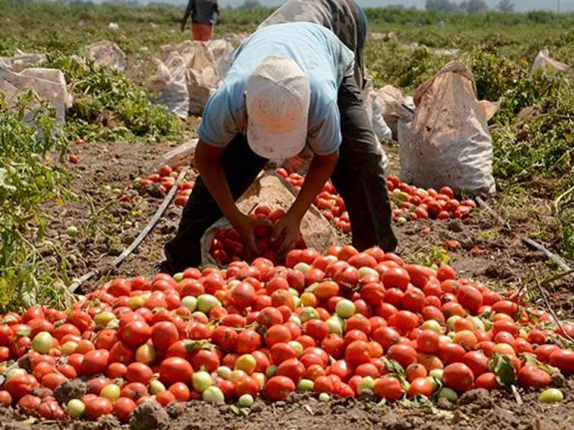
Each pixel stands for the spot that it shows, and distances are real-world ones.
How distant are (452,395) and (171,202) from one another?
12.1 feet

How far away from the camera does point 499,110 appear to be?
926 centimetres

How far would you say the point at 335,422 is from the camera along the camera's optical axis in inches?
129

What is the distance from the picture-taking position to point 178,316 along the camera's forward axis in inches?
148

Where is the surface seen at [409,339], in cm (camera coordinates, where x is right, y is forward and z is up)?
(52, 379, -53)

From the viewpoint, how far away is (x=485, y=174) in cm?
705

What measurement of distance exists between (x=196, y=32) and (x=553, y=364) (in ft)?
40.9

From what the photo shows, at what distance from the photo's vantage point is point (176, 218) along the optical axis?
643 cm

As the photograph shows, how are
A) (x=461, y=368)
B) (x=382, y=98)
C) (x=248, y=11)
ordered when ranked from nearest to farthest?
(x=461, y=368) → (x=382, y=98) → (x=248, y=11)

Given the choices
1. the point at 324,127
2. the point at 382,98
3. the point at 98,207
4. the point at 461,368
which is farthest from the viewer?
the point at 382,98

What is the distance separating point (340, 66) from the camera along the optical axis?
200 inches

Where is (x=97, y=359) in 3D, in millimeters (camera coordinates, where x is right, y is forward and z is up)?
(-752, 3557, -574)

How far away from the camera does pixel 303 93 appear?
4.07 m

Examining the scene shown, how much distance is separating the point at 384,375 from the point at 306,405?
352mm

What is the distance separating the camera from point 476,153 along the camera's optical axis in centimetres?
707

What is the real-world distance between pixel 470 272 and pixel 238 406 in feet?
7.85

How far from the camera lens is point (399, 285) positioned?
4005 millimetres

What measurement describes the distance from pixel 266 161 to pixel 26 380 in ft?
7.76

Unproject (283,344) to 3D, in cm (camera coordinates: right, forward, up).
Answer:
(-2, 358, -52)

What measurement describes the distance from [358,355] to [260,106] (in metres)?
1.22

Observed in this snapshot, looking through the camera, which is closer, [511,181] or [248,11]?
[511,181]

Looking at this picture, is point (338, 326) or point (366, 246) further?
point (366, 246)

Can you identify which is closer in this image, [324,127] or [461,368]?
[461,368]
